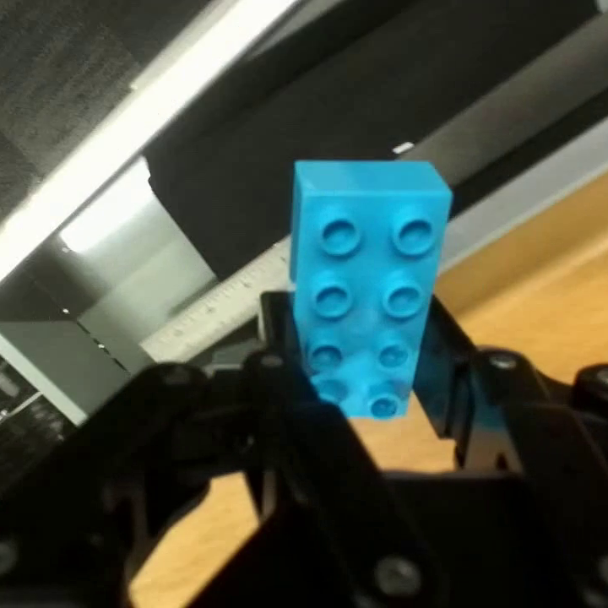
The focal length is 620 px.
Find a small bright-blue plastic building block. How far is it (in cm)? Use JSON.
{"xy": [370, 270], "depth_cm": 14.4}
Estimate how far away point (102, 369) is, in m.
0.39
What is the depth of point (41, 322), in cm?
37.0
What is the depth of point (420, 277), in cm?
14.5
